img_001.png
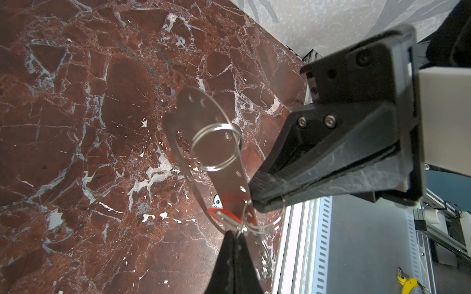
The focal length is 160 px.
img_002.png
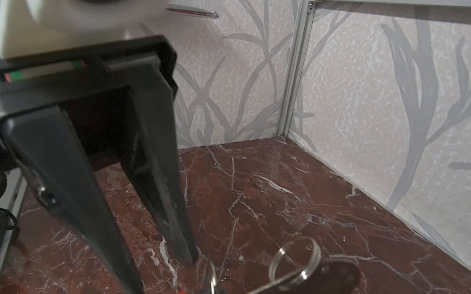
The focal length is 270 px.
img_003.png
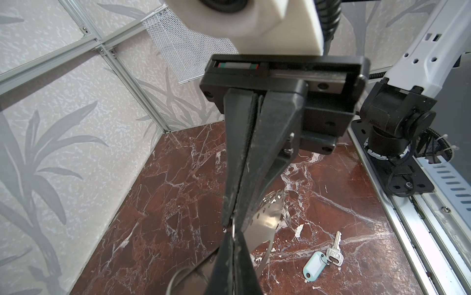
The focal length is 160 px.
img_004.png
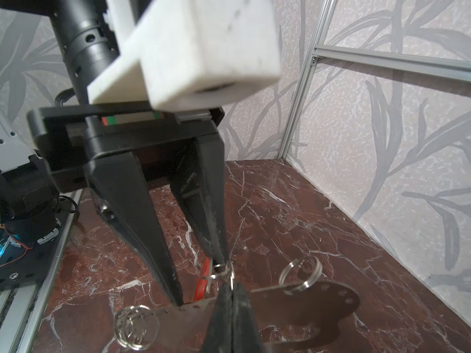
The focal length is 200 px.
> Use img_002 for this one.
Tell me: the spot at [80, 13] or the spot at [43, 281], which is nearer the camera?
The spot at [80, 13].
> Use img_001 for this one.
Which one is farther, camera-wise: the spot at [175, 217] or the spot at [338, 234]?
The spot at [338, 234], by depth.
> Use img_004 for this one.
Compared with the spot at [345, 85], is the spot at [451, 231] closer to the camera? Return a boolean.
true
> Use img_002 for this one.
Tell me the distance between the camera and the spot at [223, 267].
It's 416 millimeters away.
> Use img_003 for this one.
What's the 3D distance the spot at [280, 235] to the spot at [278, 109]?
My estimate is 310 millimeters.
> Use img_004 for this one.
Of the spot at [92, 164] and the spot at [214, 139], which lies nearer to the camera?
The spot at [92, 164] sits closer.
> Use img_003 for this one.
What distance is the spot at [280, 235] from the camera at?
332 millimeters from the camera.
